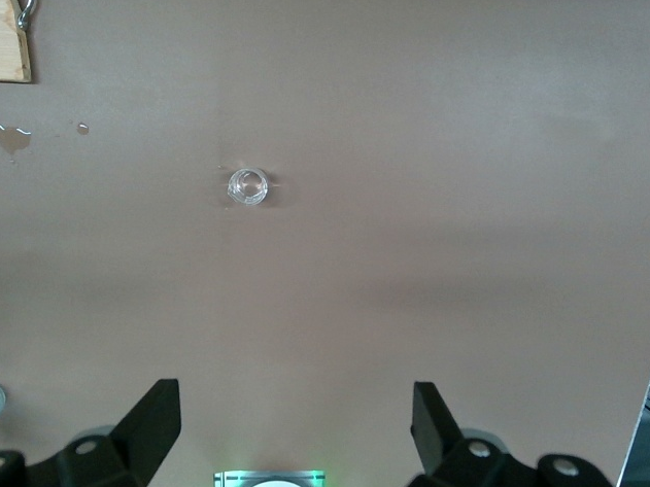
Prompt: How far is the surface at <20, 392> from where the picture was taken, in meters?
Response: 0.64

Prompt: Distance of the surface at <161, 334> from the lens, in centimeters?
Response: 62

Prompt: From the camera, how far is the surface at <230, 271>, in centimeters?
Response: 60

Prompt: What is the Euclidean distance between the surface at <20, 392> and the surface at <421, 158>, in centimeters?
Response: 73

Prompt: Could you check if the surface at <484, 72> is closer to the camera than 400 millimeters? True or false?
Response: False.

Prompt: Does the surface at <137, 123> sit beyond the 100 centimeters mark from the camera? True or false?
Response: False.

